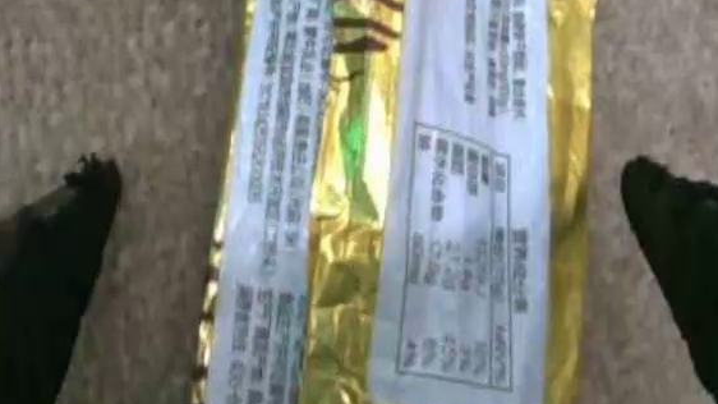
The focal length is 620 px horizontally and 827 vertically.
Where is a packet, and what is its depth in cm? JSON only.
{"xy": [427, 276], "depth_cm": 11.2}
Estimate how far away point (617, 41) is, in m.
0.15
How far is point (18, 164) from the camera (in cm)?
11.8
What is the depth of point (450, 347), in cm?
11.2
